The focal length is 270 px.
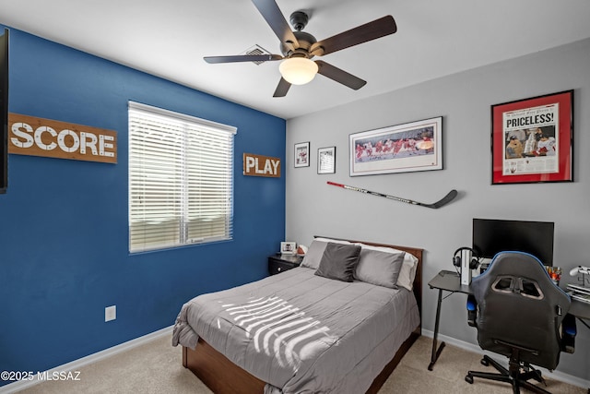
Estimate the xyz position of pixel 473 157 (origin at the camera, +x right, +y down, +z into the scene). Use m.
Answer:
(1.74, -0.39, 2.64)

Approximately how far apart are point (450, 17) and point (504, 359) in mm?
2868

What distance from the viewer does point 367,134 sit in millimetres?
3357

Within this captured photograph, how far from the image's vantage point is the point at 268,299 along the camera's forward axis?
2338 mm

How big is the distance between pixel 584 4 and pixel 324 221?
118 inches

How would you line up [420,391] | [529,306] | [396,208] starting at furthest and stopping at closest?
[396,208] > [420,391] > [529,306]

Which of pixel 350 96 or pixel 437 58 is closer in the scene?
pixel 437 58

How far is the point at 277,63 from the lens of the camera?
254cm

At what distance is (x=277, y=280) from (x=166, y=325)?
1.29m

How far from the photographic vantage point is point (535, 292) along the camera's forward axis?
1.79 meters

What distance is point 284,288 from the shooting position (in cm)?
262

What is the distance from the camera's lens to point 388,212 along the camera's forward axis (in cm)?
319

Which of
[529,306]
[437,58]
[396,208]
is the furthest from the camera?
[396,208]

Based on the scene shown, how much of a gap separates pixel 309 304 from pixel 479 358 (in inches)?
66.4

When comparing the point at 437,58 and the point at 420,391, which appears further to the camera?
the point at 437,58

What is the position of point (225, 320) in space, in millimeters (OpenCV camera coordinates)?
(-498, 883, 1936)

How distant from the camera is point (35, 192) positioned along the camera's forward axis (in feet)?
6.93

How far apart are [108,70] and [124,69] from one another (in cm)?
15

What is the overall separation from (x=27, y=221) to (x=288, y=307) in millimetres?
2120

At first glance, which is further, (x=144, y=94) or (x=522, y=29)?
(x=144, y=94)

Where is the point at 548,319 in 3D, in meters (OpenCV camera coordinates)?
(1.58, 0.76, 1.69)

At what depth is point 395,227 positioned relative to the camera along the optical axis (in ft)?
10.3

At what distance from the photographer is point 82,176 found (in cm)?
234
